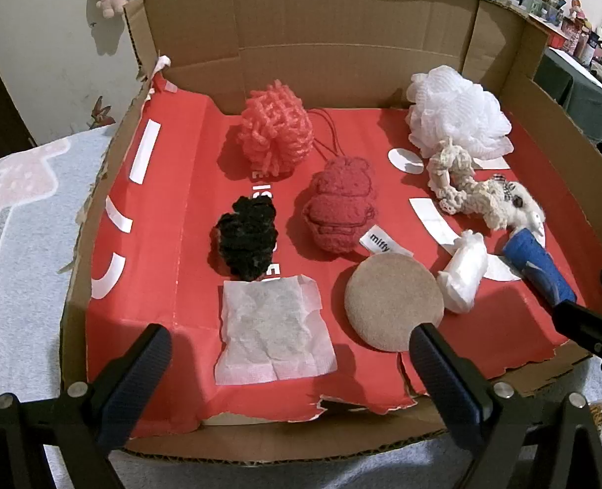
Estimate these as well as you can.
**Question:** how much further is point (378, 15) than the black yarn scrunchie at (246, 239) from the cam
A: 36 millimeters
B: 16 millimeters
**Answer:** A

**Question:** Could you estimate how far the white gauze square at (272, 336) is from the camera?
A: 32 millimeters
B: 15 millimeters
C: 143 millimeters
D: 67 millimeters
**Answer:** C

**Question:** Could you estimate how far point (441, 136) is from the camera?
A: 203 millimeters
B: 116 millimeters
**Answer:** A

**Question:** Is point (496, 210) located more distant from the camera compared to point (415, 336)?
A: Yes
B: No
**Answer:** A

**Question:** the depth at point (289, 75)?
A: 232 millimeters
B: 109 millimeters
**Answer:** A

